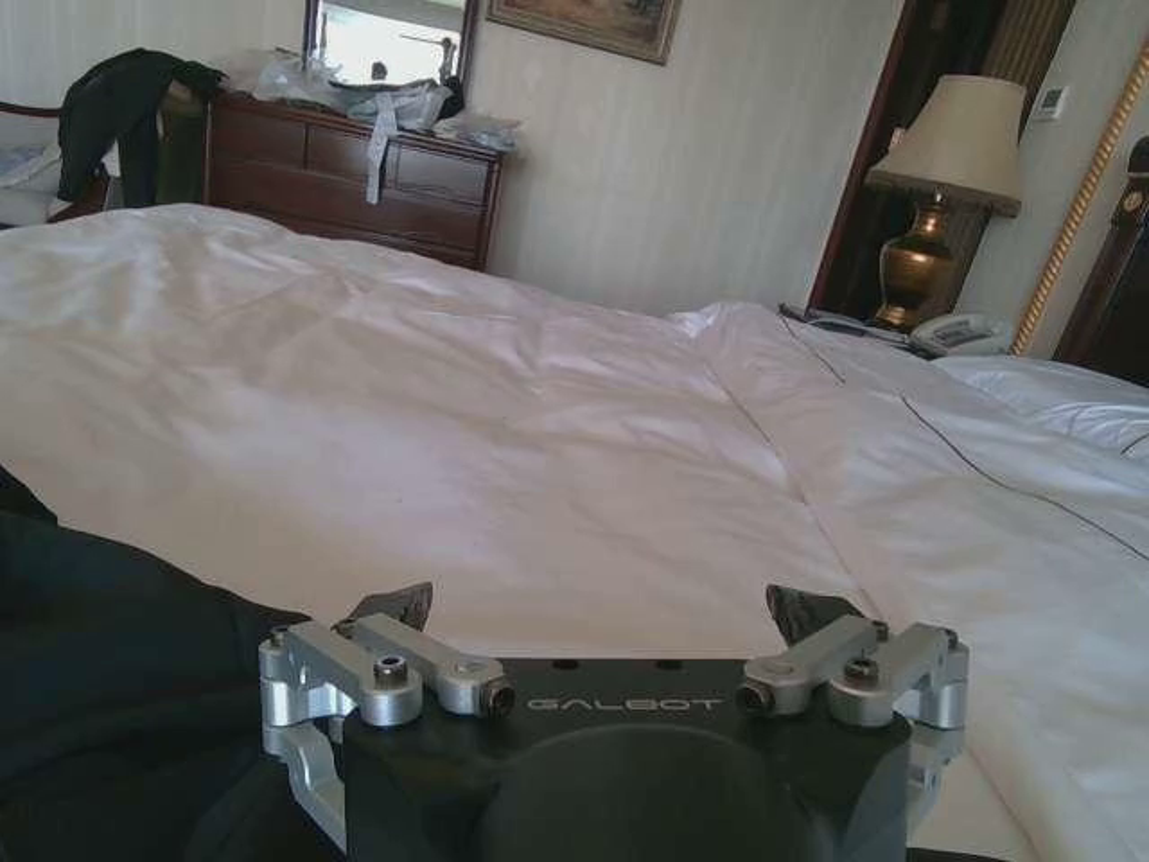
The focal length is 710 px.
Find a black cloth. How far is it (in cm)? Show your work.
Location: (110, 108)
Opposite edges: (66, 93), (158, 145)
Size in pixels = √((158 − 66)² + (145 − 93)²) = 106 px
Actual size ≈ 36.6 cm
Depth = focal length × actual size ÷ size in pixels = 710 × 36.6 ÷ 106 = 245.2 cm
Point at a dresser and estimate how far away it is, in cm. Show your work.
Location: (289, 166)
Opposite edges: (207, 149), (494, 210)
Size in pixels = √((494 − 207)² + (210 − 149)²) = 293 px
Actual size ≈ 115.2 cm
Depth = focal length × actual size ÷ size in pixels = 710 × 115.2 ÷ 293 = 279.2 cm
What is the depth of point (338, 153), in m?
2.77
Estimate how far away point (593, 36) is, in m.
3.09
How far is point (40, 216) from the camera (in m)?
2.56
